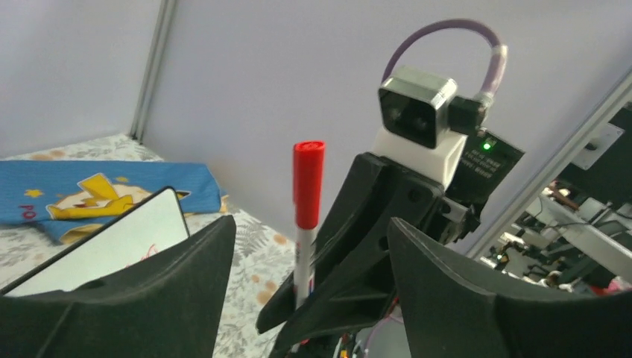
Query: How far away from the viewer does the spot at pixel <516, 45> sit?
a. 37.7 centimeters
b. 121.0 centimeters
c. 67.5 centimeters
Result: c. 67.5 centimeters
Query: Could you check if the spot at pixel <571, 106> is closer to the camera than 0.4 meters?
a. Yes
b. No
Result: b. No
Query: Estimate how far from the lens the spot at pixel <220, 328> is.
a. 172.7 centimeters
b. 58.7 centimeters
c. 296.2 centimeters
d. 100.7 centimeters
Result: b. 58.7 centimeters
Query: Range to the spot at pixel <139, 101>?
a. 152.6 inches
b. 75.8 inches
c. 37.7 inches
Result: c. 37.7 inches
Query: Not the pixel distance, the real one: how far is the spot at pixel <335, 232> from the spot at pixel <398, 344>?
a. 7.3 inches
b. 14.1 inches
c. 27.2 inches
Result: c. 27.2 inches
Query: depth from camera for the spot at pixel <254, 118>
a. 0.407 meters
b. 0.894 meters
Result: b. 0.894 meters
